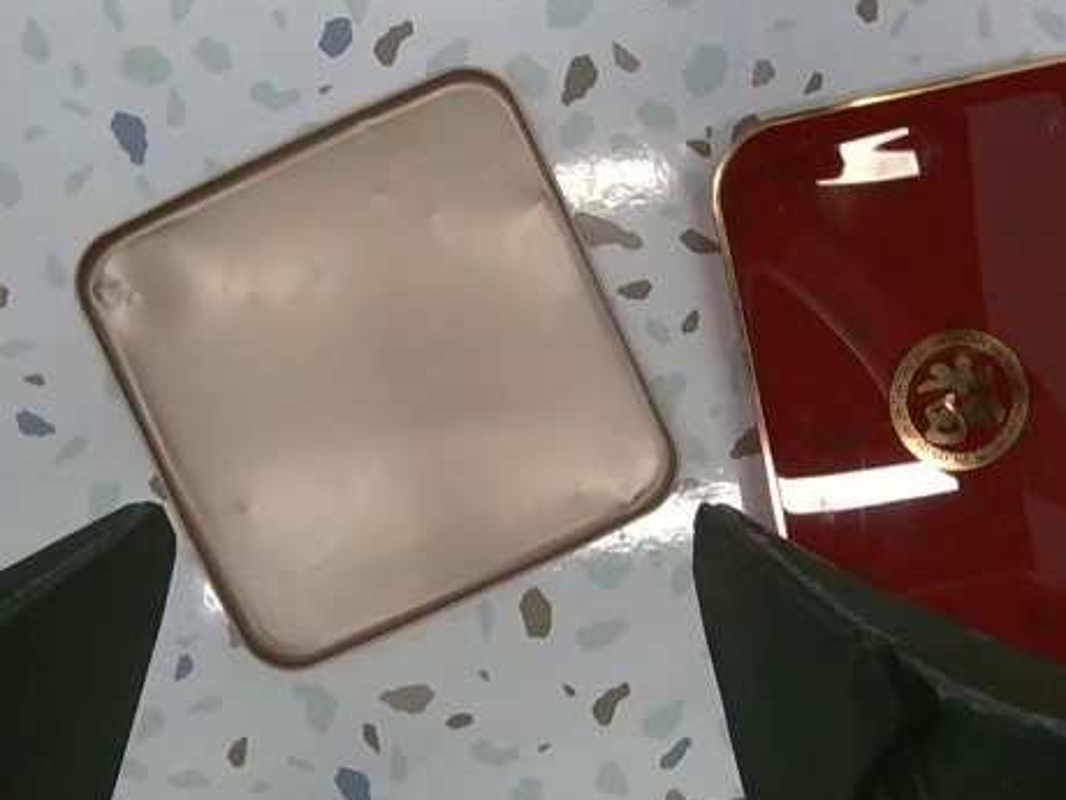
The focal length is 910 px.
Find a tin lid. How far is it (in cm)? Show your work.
Location: (383, 355)
Endpoints: (275, 148), (478, 588)
Size in the image = √((478 − 275)² + (588 − 148)²) = 485 px
Real size ≈ 18.9 cm
Distance = focal length × real size ÷ size in the image = 910 × 18.9 ÷ 485 = 35.5 cm
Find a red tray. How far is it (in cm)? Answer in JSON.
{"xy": [965, 297], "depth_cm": 35.2}
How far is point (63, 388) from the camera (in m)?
0.353
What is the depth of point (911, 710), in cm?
7.7
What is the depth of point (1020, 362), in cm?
35.3
